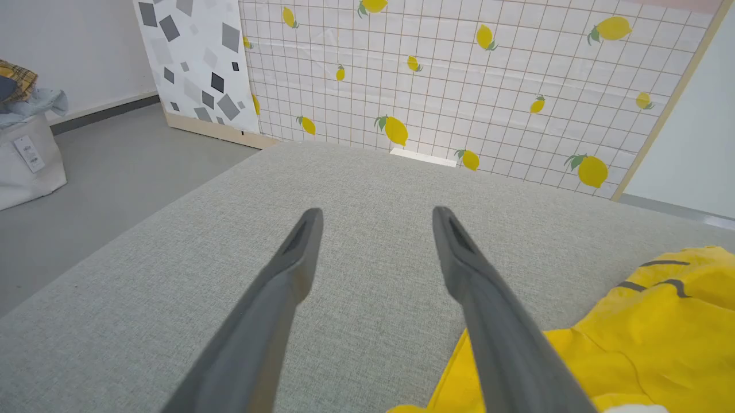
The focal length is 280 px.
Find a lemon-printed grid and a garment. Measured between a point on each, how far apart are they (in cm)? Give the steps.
Lemon-printed grid: at (463, 102), depth: about 81.5 cm
Garment: at (646, 351), depth: about 15.1 cm
Difference across the image: about 38.3 cm
Depth difference = 81.5 - 15.1 = 66.4 cm
Straight-line distance = sqrt(difference across the image^2 + depth difference^2) = sqrt(38.3^2 + 66.4^2) = 76.7 cm
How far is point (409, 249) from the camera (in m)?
0.253
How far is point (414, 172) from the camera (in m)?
0.386
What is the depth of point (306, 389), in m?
0.162
